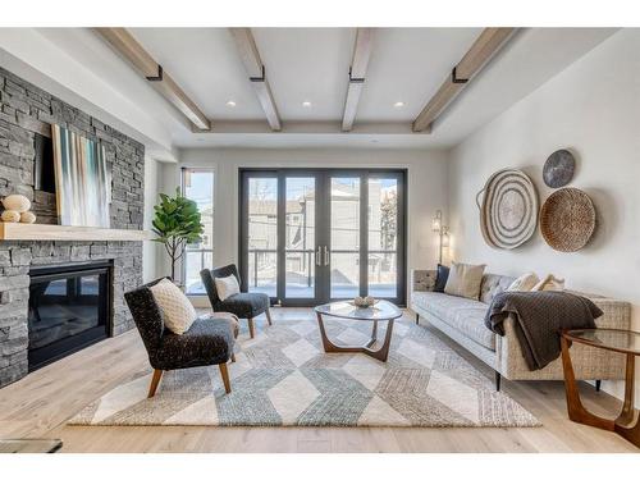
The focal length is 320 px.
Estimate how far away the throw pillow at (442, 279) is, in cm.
430.3
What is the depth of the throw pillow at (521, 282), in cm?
285.7
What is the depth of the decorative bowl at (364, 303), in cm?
346.3
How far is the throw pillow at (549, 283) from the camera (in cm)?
260.5
